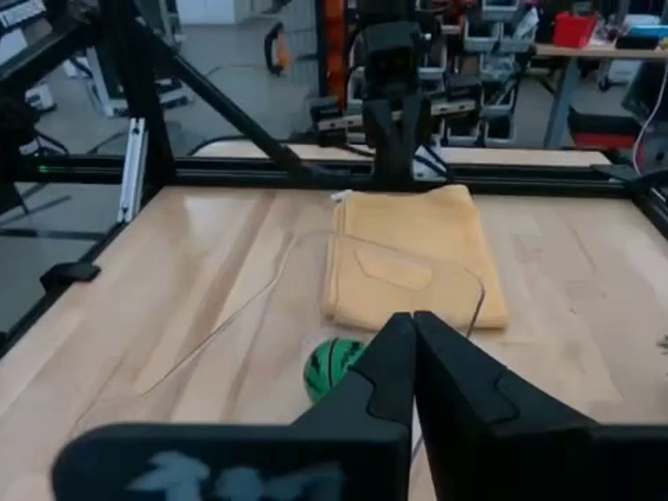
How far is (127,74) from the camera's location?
0.628m

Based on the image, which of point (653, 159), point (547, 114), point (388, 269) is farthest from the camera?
point (547, 114)

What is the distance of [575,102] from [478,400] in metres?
3.796

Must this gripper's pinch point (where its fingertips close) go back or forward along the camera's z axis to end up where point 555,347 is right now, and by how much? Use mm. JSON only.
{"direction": "forward", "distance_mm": 301}

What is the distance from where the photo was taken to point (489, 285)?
0.468 m

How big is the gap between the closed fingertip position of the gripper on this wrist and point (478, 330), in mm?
353

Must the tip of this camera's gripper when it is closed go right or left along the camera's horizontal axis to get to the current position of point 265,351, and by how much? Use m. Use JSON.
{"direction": "left", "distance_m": 0.082}

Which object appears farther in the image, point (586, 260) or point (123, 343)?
point (586, 260)

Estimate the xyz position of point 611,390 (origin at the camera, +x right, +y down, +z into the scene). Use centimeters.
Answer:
(23.8, 12.0, 36.7)

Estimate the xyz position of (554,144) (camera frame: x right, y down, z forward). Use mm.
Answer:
(1255, -606, 2468)

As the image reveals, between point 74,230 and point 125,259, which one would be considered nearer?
point 125,259

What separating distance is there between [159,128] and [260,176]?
16.0 centimetres

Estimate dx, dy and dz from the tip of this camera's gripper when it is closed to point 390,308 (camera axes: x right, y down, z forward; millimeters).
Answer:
(38, 39, 340)

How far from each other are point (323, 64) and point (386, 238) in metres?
2.117

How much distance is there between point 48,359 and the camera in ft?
1.412

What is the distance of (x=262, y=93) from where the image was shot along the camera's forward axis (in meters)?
3.728

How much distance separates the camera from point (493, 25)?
189.0 centimetres

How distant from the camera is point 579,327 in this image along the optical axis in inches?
16.84

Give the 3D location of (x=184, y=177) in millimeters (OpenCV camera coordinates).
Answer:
(-230, -113, 715)

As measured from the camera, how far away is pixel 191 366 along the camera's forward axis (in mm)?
415

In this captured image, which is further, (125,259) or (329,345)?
(125,259)

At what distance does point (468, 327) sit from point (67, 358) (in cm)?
37.8

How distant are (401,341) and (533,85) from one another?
4.212 metres

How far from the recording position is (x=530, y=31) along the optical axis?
1.871 meters

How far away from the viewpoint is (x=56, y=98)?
131.76 inches

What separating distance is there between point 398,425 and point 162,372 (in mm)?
400

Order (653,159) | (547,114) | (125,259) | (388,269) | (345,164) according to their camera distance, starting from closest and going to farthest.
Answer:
1. (388,269)
2. (125,259)
3. (345,164)
4. (653,159)
5. (547,114)
